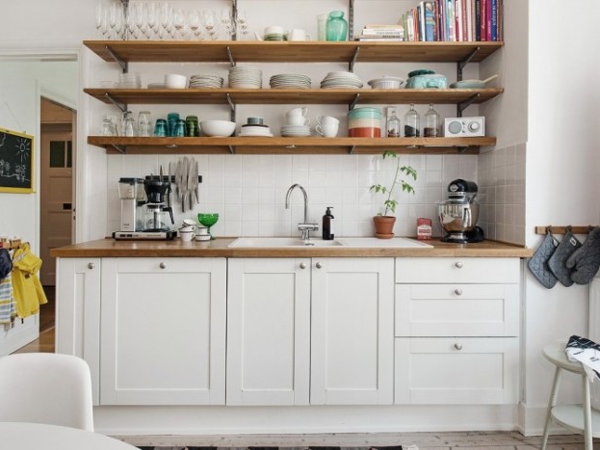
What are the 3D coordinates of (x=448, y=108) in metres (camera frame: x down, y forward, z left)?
(-0.74, 2.78, -0.94)

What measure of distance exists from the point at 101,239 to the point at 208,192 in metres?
0.70

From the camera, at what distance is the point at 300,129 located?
8.20ft

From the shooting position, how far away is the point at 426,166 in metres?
2.78

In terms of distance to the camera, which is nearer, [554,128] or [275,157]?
[554,128]

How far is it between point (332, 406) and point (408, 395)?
1.26 ft

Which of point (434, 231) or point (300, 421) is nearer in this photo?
point (300, 421)

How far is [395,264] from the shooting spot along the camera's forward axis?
6.96 feet

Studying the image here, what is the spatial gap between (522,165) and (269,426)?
1.86m

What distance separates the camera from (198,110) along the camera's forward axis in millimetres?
2729

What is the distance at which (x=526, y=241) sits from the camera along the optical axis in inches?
88.6

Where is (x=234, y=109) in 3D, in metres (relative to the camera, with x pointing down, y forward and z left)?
(-0.72, 2.70, 0.41)

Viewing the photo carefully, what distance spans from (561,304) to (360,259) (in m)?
1.07

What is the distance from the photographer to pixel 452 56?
8.67ft

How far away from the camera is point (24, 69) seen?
3.43 meters

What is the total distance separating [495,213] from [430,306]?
81 cm

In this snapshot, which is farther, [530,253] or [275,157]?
[275,157]

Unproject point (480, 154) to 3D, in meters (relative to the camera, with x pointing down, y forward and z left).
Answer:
(-0.44, 2.76, -1.13)

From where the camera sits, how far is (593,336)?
219cm

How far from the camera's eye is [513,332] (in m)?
2.15

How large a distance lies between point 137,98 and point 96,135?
0.35 metres
